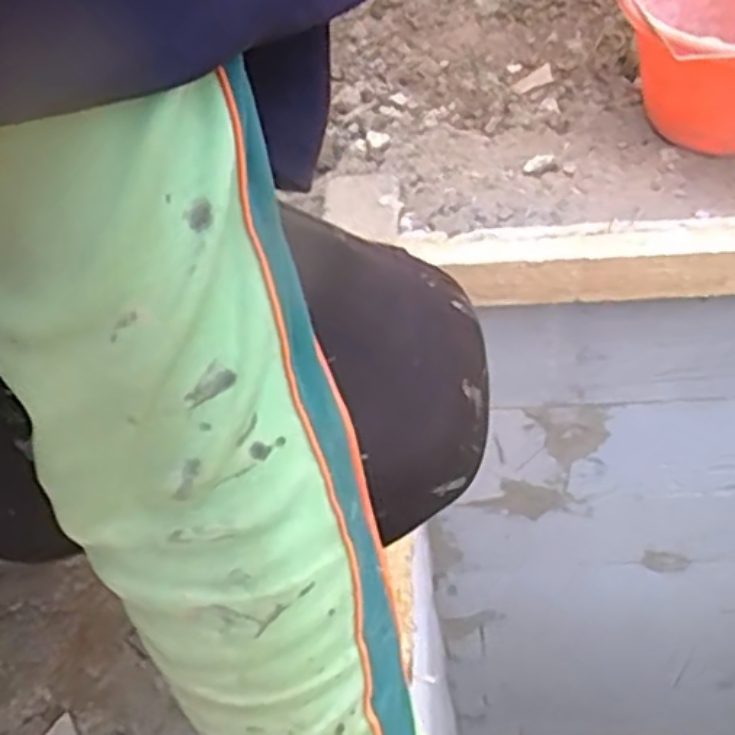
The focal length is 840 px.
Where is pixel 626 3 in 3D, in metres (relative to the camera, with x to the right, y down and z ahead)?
(0.234, -0.329, 0.732)

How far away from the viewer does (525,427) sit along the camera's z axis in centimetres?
89.5

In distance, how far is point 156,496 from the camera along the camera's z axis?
0.883ft

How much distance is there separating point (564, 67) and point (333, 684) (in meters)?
0.808

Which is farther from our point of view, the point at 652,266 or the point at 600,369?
the point at 600,369

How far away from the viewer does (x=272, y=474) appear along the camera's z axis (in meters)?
0.271

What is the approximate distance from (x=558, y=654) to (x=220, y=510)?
1.261 metres

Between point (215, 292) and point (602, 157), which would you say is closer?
point (215, 292)

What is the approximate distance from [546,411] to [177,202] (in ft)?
2.252

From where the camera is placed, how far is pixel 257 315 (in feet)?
0.851

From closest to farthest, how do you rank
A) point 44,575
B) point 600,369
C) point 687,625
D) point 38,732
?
1. point 38,732
2. point 44,575
3. point 600,369
4. point 687,625

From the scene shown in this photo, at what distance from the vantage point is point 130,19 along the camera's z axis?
226 millimetres

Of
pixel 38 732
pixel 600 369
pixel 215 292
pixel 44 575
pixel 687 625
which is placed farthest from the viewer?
pixel 687 625

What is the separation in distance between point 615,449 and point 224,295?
0.768 meters

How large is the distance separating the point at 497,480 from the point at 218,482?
29.23 inches

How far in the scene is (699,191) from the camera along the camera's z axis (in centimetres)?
79.8

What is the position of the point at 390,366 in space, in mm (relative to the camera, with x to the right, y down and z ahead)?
(9, 0, 333)

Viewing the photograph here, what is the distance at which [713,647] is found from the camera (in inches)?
55.25

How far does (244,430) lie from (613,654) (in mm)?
1309

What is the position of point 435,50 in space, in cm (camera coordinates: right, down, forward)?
(8.1, -37.7, 98.5)

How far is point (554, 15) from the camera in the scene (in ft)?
3.223

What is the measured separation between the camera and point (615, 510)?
105.7cm

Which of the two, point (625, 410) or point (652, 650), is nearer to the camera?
point (625, 410)
